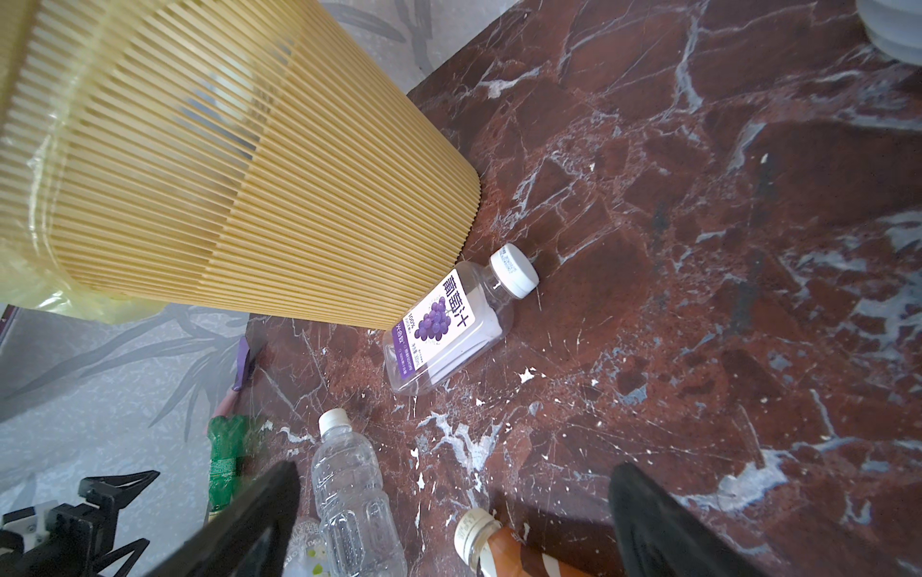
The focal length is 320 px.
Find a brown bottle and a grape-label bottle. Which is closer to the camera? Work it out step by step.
Brown bottle: at (488, 545), depth ≈ 21.1 cm
Grape-label bottle: at (459, 321), depth ≈ 26.2 cm
Compare the depths: 21.1 < 26.2
Closer to the camera: brown bottle
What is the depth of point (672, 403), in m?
0.19
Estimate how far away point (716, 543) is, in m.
0.06
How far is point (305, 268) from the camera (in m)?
0.24
